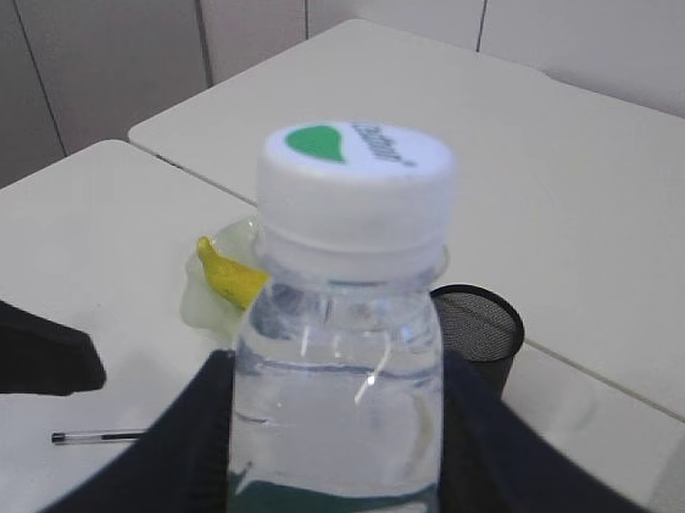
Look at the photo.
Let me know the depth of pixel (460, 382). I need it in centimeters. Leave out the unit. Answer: 10.0
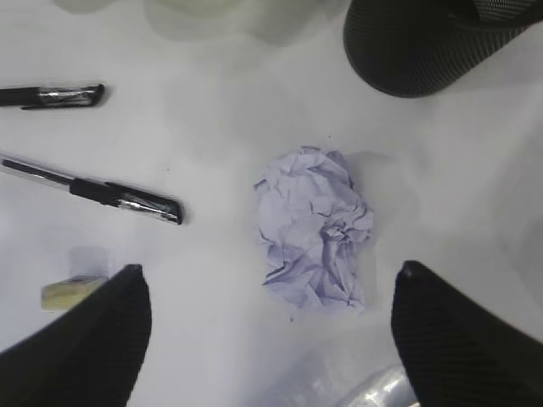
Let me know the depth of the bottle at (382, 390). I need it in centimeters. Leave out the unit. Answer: 24.2
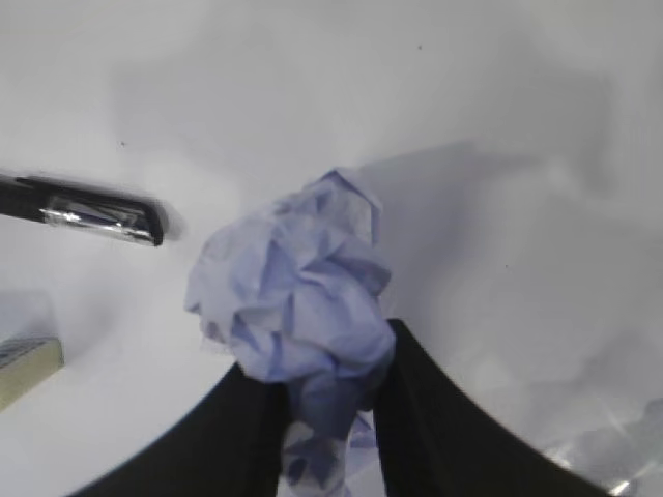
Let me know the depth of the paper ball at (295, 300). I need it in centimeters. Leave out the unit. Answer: 8.9
